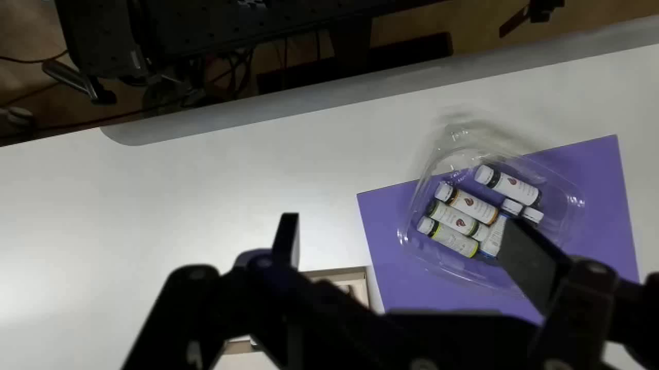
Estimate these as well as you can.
1. Could you tell me how far apart the spot at (418, 67) and the tray @ (364, 291) really are (metres)?
Around 0.298 metres, point to point.
2. Report the depth value at the tray @ (364, 291). Give it in metres.
0.502 metres or so.
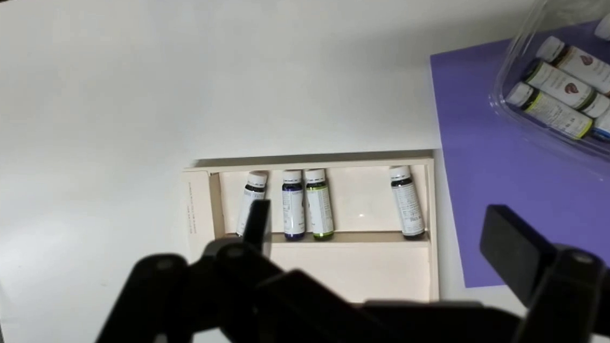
3. Could you tell me how far apart the table @ (93, 100) and the tray @ (356, 272) really are (metres)?
Around 0.393 metres, point to point.
4. Report the depth value at the table @ (93, 100). Give it in metres.
0.505 metres or so.
